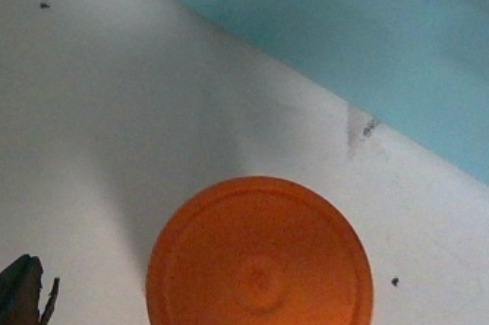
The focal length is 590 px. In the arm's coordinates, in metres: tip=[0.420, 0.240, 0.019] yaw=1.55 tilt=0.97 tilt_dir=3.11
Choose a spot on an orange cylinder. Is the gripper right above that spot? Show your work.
Orange cylinder: at (261, 290)
Where the gripper would land: (242, 281)
Gap right in the image ≈ 0.004 m
Gap up in the image ≈ -0.001 m
Image right, in the arm's axes = (cos(yaw), sin(yaw)) = (cos(1.55), sin(1.55)) = (0.021, 1.000)
Image up, in the arm's axes = (-sin(yaw), cos(yaw)) = (-1.000, 0.021)
Move = gap right × image right + gap up × image up = 0.004 × (0.021, 1.000) + (-0.001) × (-1.000, 0.021) = (0.001, 0.004) m
Goal = tip + move = (0.420, 0.240) + (0.001, 0.004) = (0.421, 0.244) m
Distance to move = √(0.001² + 0.004²) = 0.004 m
Lined up (within 0.02 m)? 0.004 < 0.02, so yes
